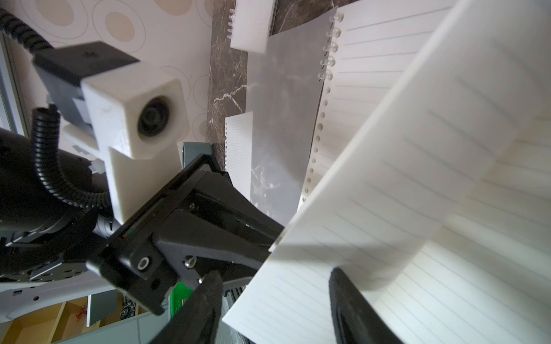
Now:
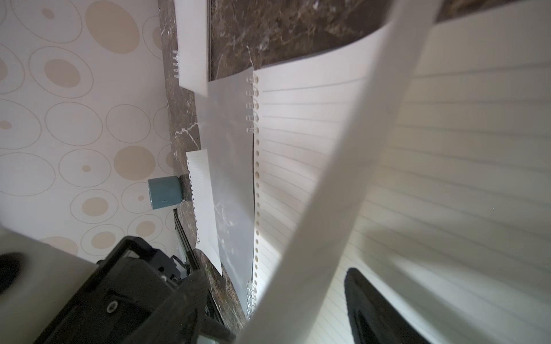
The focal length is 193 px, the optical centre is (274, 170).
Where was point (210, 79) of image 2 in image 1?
[271, 34]
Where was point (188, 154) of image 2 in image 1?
[227, 119]
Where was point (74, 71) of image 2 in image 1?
[130, 27]
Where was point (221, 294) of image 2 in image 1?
hidden
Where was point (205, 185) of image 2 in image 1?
[244, 149]
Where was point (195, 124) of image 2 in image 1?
[242, 86]
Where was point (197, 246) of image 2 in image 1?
hidden
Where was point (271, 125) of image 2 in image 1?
[349, 72]
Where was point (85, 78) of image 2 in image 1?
[138, 35]
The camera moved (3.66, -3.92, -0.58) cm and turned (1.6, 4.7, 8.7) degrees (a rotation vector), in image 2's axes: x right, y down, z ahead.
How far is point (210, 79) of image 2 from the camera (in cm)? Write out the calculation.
Same point in image 1: (271, 34)
Lens distortion: small, but non-square pixels can throw off triangulation
Depth ~ 26.1 cm
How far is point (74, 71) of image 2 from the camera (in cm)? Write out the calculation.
Same point in image 1: (130, 27)
Lens distortion: small, but non-square pixels can throw off triangulation
Depth ~ 46.9 cm
